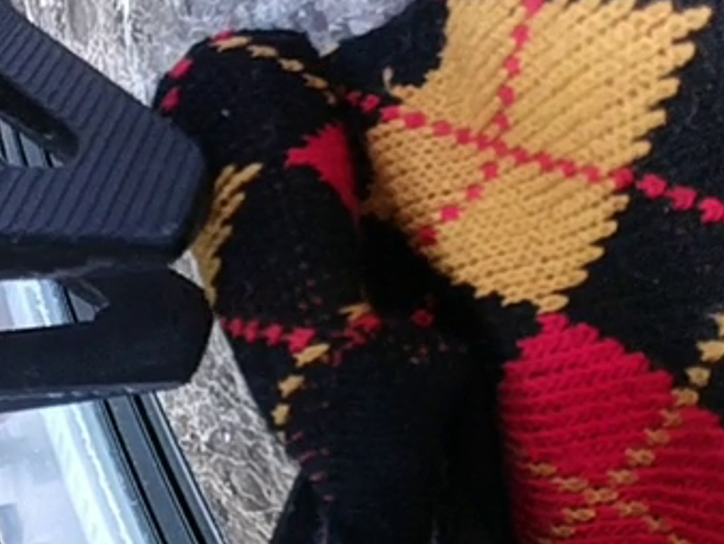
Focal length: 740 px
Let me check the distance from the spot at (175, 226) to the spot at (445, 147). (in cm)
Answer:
3.0
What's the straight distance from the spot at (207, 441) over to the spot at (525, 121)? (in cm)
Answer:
13.0
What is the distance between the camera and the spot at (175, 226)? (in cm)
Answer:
7.6
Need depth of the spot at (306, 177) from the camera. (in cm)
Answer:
8.0
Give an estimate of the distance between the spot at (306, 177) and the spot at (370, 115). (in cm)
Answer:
1.4
